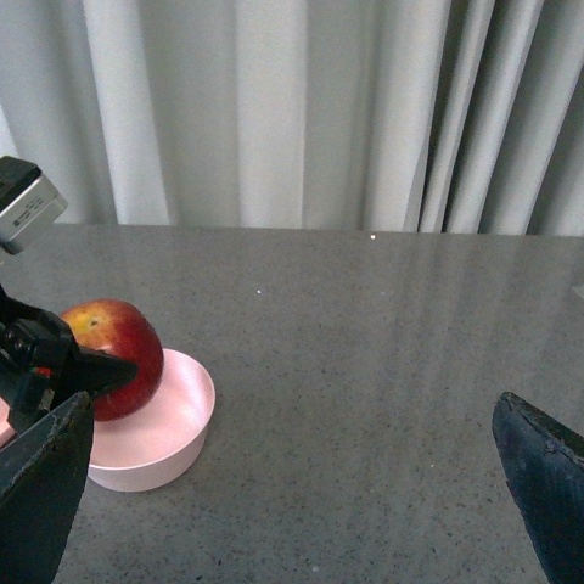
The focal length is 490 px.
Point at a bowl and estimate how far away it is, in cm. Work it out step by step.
Location: (144, 449)
Edge pixels: (103, 486), (209, 374)
Apparent size = sqrt((209 - 103)**2 + (486 - 374)**2) = 154 px
True size ~ 11.4 cm
Distance from the camera = focal length * true size / apparent size = 490 * 11.4 / 154 = 36.3 cm
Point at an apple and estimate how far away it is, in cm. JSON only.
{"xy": [105, 325], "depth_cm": 34.6}
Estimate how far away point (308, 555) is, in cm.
31.4
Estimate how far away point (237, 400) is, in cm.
43.3
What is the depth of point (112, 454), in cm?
38.0
